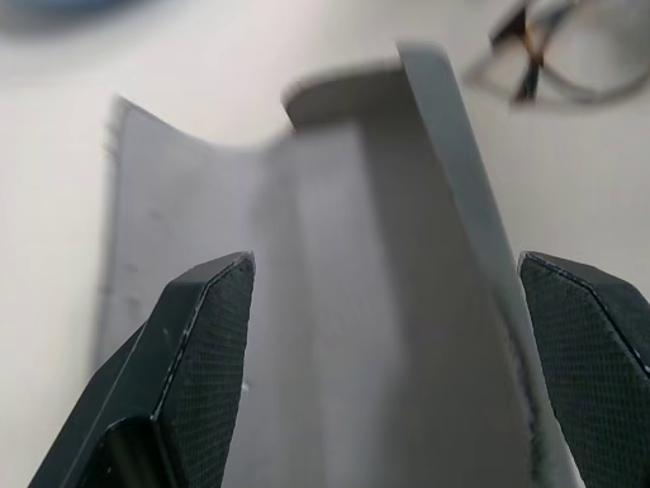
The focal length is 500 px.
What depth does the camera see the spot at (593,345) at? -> About 7 cm
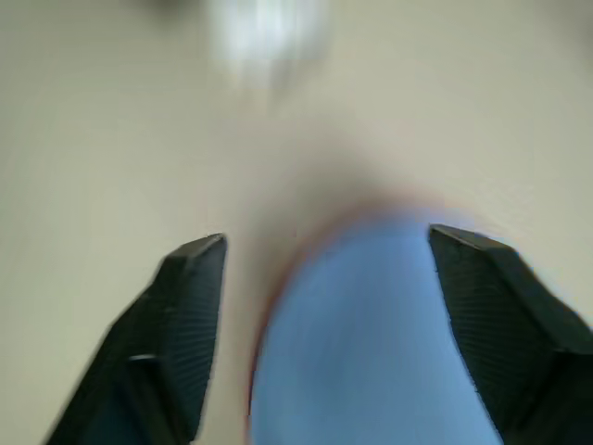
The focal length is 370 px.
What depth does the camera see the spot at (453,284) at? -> About 9 cm
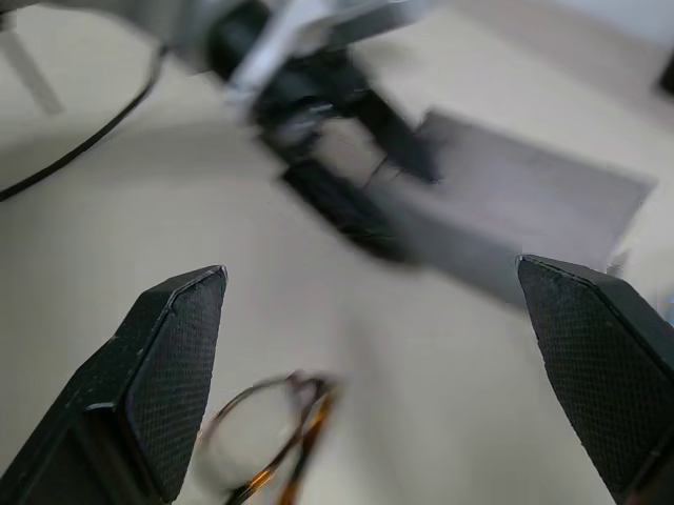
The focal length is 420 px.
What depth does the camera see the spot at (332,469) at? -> About 17 cm
